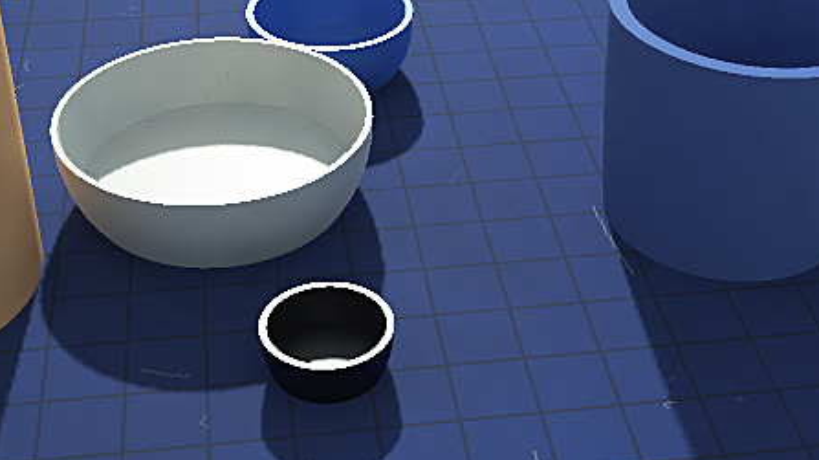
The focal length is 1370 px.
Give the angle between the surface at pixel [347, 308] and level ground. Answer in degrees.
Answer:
81
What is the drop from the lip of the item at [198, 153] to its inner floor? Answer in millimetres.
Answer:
19
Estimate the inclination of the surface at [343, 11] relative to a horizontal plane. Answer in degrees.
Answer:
73
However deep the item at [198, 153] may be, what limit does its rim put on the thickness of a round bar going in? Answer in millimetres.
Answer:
84
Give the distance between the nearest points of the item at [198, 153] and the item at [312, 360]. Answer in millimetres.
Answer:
23
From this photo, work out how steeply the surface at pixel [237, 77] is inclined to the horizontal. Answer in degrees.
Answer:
76
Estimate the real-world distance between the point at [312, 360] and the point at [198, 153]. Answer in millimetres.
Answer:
93
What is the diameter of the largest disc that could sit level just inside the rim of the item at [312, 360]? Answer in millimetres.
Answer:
28
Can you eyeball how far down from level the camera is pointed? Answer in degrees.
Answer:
36
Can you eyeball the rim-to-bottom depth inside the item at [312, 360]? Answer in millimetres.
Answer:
10
